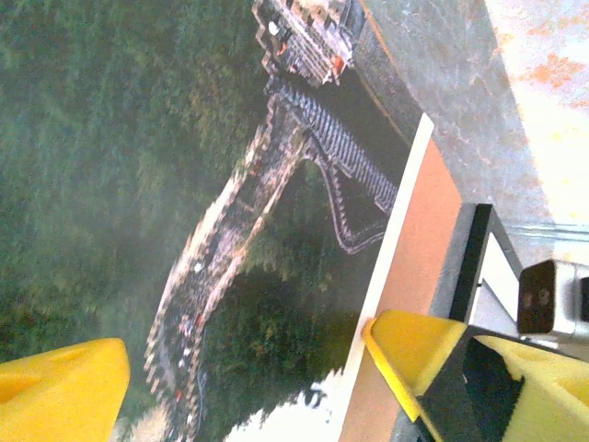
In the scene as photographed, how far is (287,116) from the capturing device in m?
0.175

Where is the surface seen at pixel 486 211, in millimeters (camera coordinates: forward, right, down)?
(379, 207, -11)

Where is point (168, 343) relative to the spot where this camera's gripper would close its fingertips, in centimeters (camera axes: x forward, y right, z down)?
(4.5, -4.8, 1.2)

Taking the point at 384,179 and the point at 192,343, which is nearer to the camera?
the point at 192,343

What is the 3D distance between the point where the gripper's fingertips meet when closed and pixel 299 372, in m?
0.112

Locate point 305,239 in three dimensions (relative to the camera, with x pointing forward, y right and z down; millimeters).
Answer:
(190, 8, 9)

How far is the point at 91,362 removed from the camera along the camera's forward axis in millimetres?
80

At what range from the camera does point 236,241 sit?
159mm

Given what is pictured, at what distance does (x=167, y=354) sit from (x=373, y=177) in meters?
0.159

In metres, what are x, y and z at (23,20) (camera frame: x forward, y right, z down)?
(0.101, -0.075, -0.057)

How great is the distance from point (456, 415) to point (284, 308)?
8.7 cm

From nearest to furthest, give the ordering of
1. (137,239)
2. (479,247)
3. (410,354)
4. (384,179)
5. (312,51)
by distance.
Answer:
(137,239), (410,354), (312,51), (384,179), (479,247)

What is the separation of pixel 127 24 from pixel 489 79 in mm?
389

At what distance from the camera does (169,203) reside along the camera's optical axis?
13.5 cm

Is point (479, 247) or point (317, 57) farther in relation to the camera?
point (479, 247)

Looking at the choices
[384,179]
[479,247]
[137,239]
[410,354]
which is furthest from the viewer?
[479,247]

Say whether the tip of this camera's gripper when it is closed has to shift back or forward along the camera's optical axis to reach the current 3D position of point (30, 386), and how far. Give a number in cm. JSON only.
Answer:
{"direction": "back", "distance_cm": 2.4}

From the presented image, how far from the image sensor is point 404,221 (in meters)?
0.268

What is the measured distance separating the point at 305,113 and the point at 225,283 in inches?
3.65

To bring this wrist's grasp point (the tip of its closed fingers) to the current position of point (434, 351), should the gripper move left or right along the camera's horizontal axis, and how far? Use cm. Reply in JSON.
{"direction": "right", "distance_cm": 5.6}

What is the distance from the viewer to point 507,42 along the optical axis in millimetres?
440

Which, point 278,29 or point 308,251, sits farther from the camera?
point 308,251

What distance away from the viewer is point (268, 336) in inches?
6.95

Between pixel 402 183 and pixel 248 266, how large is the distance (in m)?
0.148

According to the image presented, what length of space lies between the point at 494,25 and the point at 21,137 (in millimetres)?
499

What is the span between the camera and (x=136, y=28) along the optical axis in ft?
0.403

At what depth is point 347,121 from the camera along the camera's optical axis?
210mm
